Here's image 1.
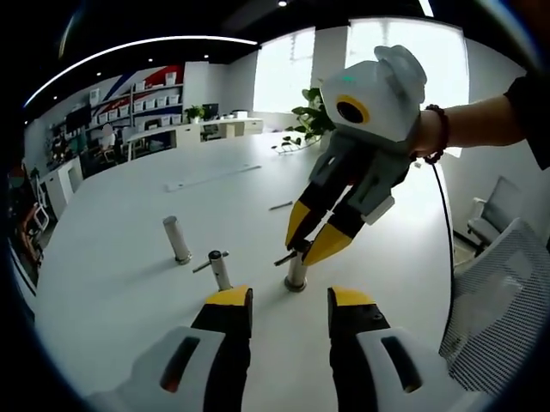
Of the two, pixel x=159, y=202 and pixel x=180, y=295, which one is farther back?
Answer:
pixel x=159, y=202
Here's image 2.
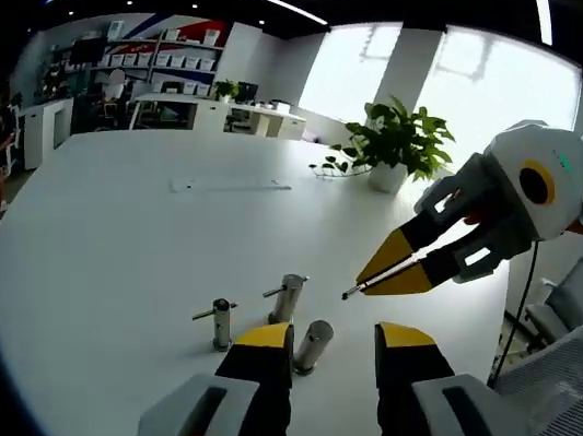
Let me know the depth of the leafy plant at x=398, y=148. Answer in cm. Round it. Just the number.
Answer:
69
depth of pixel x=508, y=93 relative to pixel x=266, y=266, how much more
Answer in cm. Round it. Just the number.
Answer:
99
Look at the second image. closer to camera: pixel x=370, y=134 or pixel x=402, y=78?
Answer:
pixel x=370, y=134
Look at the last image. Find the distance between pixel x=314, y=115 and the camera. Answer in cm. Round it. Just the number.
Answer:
379
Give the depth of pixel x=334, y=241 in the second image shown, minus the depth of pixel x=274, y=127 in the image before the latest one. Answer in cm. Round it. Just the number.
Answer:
-320
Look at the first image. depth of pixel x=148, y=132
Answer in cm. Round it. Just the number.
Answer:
233
